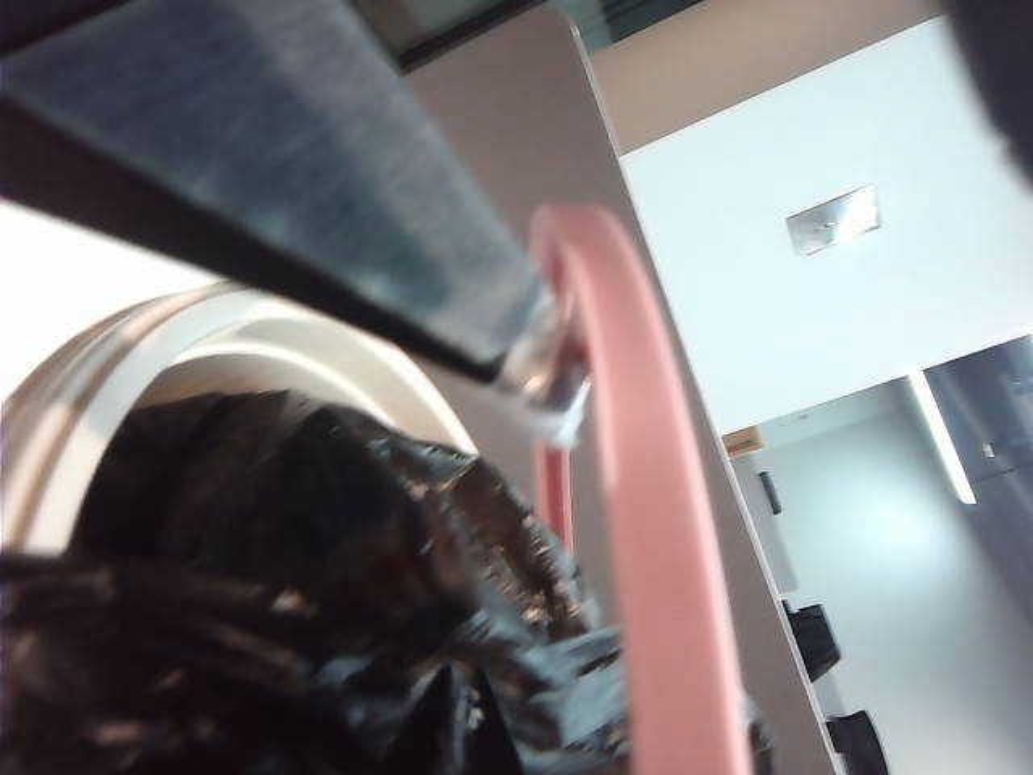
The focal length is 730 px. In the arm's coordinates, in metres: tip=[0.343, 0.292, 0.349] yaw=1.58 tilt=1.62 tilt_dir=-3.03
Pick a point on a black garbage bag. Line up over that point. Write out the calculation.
Black garbage bag: pixel (263, 536)
Going straight down, the gripper lands at: (302, 729)
Error right in the image ≈ -0.007 m
Error up in the image ≈ 0.046 m
Image right, in the arm's axes = (cos(yaw), sin(yaw)) = (cos(1.58), sin(1.58)) = (-0.009, 1.000)
Image up, in the arm's axes = (-sin(yaw), cos(yaw)) = (-1.000, -0.009)
Move = error right * image right + error up * image up = -0.007 * (-0.009, 1.000) + 0.046 * (-1.000, -0.009) = (-0.046, -0.007) m
Target = tip + move = (0.343, 0.292) + (-0.046, -0.007) = (0.297, 0.285) m
Length of the move = sqrt((-0.046)^2 + (-0.007)^2) = 0.047 m
Lined up to begin with (within 0.02 m)? 0.047 >= 0.02, so no
